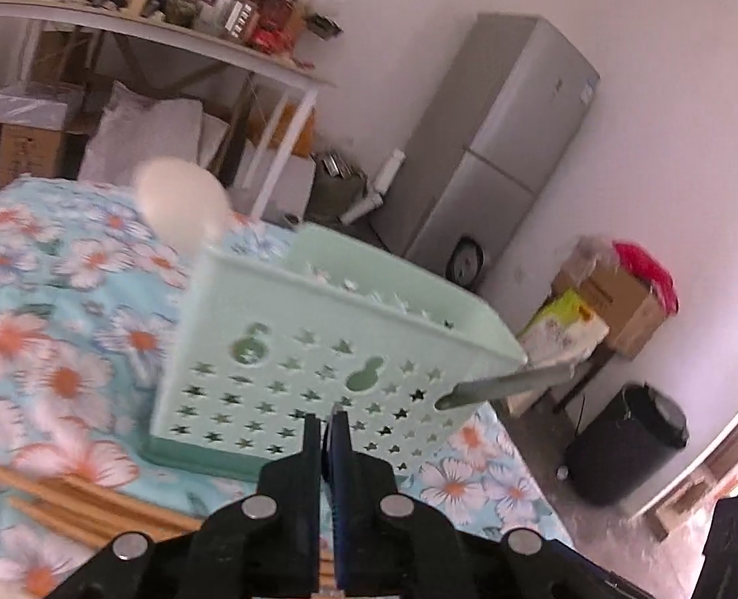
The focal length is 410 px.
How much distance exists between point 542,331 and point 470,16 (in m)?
1.913

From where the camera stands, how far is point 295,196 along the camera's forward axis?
74.60 inches

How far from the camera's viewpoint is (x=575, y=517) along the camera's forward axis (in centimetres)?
118.5

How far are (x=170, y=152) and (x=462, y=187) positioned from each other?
1.394m

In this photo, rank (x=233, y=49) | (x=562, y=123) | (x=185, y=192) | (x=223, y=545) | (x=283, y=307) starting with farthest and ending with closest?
(x=562, y=123), (x=233, y=49), (x=185, y=192), (x=283, y=307), (x=223, y=545)

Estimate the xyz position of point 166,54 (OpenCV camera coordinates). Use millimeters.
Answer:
(-955, -1255, 1592)

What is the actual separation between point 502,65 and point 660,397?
67.39 inches

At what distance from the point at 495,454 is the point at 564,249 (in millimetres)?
1612

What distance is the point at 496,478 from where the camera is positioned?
33.4 centimetres

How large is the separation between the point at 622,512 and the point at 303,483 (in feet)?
6.351

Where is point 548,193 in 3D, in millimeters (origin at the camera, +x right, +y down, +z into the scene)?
(1060, -624, 2180)

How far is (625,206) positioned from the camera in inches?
69.02

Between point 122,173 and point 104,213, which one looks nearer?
point 104,213

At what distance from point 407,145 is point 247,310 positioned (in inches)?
95.26

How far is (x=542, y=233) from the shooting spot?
2182 mm

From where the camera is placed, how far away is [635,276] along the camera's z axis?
4.660 feet

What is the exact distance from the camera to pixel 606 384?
1.625 m

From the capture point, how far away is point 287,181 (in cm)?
186.0

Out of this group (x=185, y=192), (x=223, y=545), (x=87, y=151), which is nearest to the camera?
(x=223, y=545)

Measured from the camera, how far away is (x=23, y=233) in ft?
0.868

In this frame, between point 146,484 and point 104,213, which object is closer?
point 146,484

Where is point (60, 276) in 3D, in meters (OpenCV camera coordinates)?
(-0.229, -0.022, 0.244)

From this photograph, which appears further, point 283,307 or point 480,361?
point 480,361
